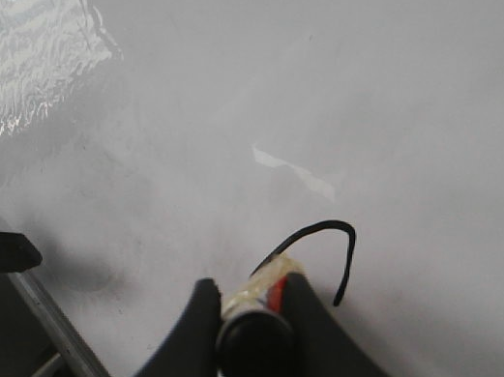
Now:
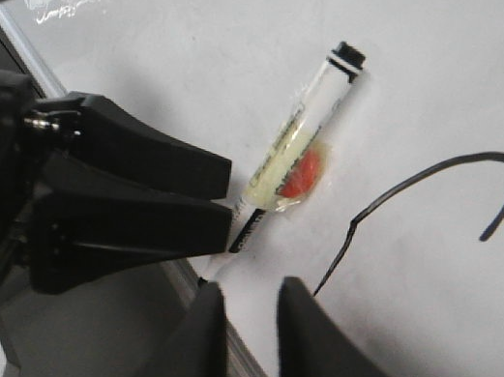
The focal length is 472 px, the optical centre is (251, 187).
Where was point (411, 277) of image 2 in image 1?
hidden
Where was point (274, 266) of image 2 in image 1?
hidden
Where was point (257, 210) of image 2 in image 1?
moved
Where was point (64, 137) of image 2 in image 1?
out of view
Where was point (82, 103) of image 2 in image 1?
moved
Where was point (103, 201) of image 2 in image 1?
moved
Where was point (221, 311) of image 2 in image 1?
on the gripper
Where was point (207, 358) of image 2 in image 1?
on the gripper
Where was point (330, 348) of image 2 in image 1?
on the gripper
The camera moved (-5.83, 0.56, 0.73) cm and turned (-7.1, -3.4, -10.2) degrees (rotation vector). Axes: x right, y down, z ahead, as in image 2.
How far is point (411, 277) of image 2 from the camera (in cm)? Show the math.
In image 1: hidden, so can't triangulate
Estimated depth ~ 19.5 cm
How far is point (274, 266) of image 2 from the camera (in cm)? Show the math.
In image 1: hidden, so can't triangulate
Estimated depth ~ 24.3 cm
